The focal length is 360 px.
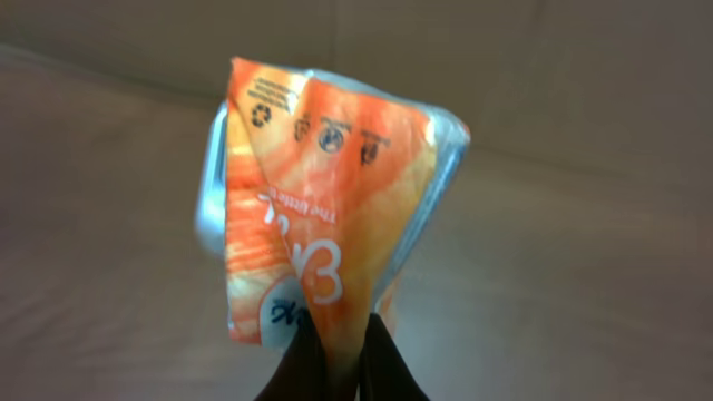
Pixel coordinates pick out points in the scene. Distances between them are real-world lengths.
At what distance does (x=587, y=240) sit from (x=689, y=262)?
9.4cm

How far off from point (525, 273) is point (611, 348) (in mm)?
91

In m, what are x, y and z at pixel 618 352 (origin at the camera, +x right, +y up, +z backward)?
(0.230, -0.134, -0.310)

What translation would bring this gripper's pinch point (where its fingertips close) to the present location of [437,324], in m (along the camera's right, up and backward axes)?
(0.075, -0.077, -0.226)

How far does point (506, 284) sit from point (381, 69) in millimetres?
244

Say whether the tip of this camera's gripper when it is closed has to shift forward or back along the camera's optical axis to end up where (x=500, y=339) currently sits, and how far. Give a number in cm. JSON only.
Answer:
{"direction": "forward", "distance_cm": 22.0}

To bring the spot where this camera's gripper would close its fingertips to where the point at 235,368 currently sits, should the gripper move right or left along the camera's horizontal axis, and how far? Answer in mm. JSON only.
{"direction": "left", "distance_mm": 100}

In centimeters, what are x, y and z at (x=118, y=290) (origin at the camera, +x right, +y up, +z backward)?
(-21.7, -8.5, -33.1)

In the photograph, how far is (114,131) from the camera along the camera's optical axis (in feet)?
1.31

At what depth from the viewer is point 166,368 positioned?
12.05 inches

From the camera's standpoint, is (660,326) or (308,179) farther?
(660,326)

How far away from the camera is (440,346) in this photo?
31.3 centimetres

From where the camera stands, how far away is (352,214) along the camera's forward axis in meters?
0.08

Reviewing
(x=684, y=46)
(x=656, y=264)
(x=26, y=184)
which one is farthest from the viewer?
(x=26, y=184)

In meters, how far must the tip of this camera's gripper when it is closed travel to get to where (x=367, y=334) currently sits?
0.02

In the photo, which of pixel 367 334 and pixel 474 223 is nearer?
pixel 367 334

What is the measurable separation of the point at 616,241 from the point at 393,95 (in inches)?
10.57

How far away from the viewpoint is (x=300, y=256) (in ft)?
0.26

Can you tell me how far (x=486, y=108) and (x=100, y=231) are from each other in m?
0.42

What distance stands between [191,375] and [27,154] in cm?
30.4

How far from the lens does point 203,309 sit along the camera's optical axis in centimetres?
32.5

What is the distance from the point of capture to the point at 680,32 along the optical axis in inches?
10.74

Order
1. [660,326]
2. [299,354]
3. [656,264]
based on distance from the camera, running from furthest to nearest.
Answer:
[656,264]
[660,326]
[299,354]

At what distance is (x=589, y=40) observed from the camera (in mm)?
294

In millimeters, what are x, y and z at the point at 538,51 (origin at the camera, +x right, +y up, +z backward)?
(162, 128, -313)

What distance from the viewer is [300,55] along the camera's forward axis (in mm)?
380

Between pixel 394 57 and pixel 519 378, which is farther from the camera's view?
pixel 394 57
